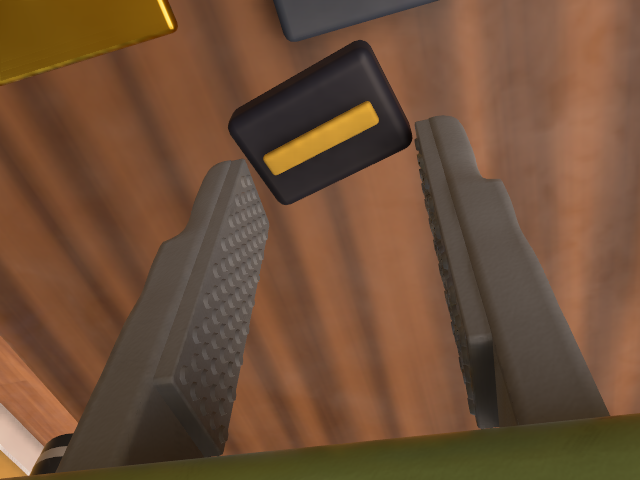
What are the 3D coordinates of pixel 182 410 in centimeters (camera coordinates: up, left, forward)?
(-2.7, 2.2, 8.2)

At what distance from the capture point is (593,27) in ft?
0.819

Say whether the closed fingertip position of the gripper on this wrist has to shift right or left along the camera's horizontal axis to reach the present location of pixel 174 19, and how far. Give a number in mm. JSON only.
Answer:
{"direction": "left", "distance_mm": 41}

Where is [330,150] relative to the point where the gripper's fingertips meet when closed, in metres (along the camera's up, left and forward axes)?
(-0.001, 0.002, -0.015)

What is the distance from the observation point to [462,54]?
259 millimetres

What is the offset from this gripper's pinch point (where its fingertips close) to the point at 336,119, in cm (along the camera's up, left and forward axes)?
(0.5, 0.1, -2.2)

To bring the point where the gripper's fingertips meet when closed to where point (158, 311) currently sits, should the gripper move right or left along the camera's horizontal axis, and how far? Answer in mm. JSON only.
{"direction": "left", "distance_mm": 33}

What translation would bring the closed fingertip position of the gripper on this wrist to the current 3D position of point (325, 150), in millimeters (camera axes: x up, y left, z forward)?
(-1, 3, -17)

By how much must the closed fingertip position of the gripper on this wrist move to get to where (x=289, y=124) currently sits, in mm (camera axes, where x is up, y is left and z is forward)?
(5, 12, -19)

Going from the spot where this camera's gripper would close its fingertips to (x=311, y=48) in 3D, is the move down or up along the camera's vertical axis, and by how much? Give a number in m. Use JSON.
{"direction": "up", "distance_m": 0.073}

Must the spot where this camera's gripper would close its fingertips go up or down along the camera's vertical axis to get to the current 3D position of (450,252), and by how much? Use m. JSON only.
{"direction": "down", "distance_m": 0.025}

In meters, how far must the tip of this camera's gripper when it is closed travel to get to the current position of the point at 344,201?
0.167

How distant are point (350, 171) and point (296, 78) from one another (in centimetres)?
2.7

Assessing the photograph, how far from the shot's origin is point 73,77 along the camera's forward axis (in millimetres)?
273

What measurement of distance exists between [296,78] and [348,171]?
0.026 metres

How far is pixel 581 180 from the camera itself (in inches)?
11.70

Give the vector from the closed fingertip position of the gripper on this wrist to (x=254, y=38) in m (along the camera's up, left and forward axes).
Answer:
(0.077, 0.038, 0.114)

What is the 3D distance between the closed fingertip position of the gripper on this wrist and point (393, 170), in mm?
159

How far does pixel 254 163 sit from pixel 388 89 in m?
0.038

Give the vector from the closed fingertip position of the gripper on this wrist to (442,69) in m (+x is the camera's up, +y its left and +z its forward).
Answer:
(0.064, -0.058, 0.120)
